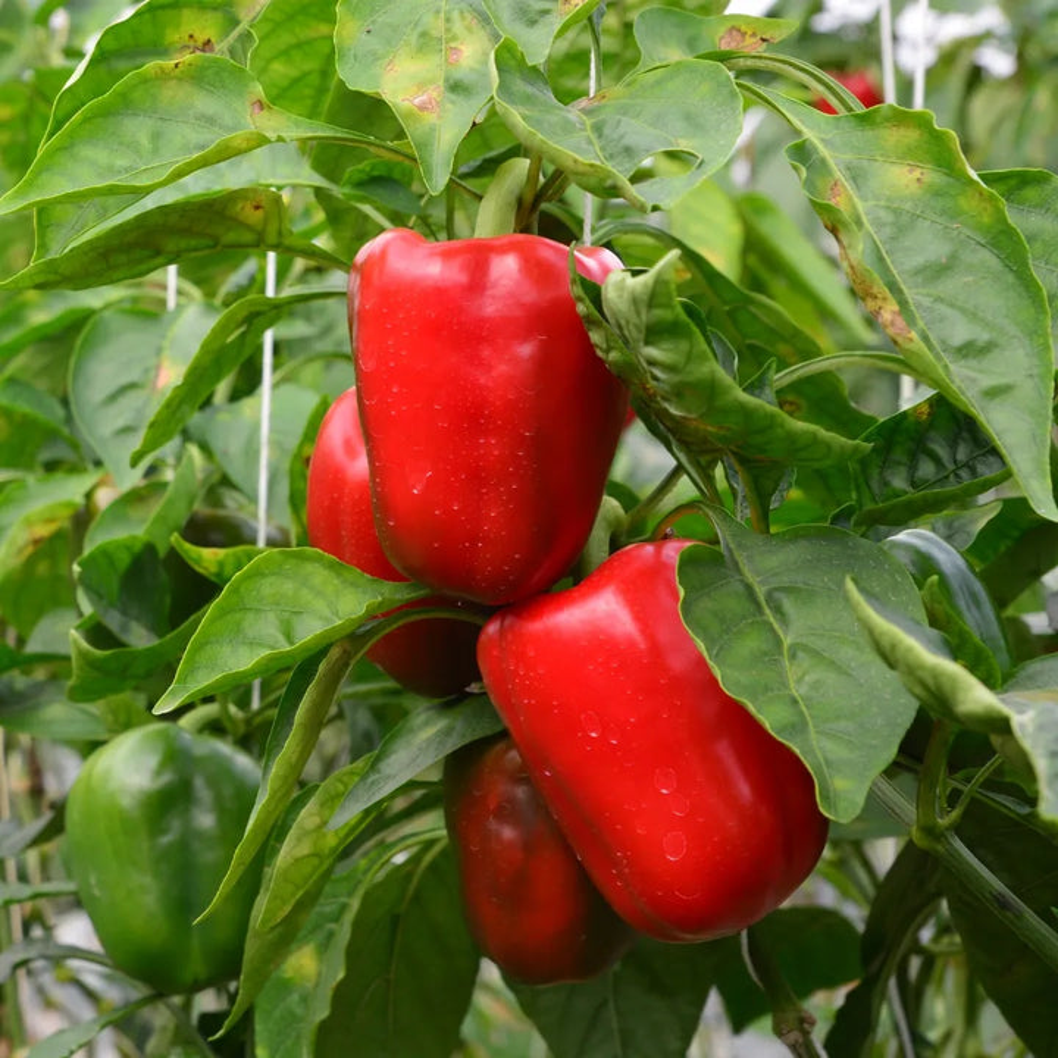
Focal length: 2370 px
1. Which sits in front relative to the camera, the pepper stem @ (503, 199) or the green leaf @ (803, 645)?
the green leaf
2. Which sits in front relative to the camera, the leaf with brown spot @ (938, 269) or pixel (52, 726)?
the leaf with brown spot @ (938, 269)
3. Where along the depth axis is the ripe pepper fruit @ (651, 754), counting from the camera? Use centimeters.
~58.5 centimeters
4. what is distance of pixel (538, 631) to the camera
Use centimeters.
~60.2 centimeters
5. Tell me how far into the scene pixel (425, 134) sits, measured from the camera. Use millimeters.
~578 millimeters
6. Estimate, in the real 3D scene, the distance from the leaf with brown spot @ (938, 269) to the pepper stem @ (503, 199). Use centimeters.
~13.3 centimeters
